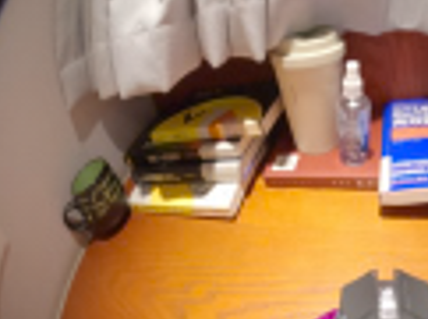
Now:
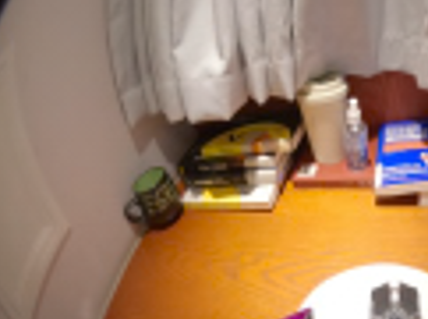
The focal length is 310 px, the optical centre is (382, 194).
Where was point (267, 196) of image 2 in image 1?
[227, 199]
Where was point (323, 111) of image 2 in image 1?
[308, 79]
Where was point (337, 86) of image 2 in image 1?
[330, 44]
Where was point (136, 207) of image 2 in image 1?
[74, 210]
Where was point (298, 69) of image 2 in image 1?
[273, 16]
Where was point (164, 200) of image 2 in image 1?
[103, 202]
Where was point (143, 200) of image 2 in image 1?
[79, 203]
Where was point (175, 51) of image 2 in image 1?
[110, 2]
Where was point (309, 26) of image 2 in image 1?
out of view
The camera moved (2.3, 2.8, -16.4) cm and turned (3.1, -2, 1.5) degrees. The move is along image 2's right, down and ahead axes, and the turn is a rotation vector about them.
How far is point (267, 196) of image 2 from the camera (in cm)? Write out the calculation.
In image 1: (227, 199)
Lens distortion: too large to triangulate
Depth ≈ 53.0 cm
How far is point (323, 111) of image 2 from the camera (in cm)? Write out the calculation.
In image 1: (308, 79)
Lens distortion: too large to triangulate
Depth ≈ 51.3 cm
